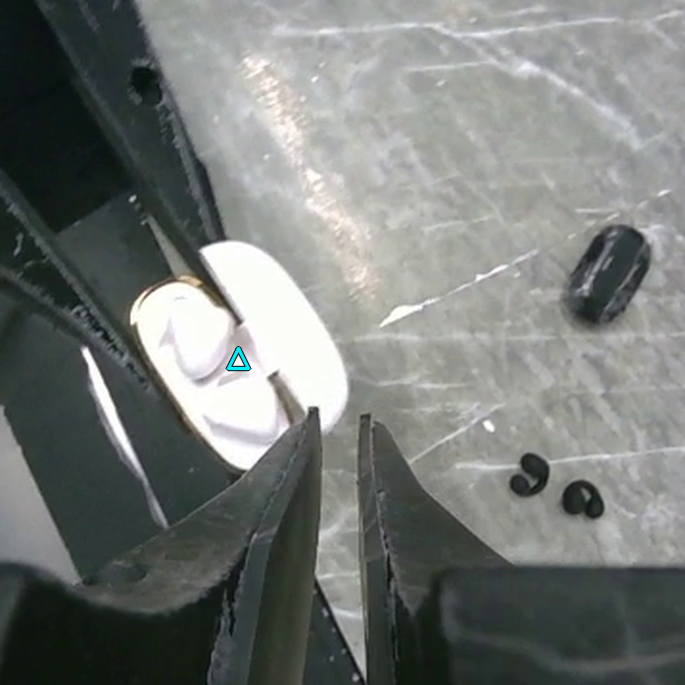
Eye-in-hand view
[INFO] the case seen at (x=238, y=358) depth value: 183 mm
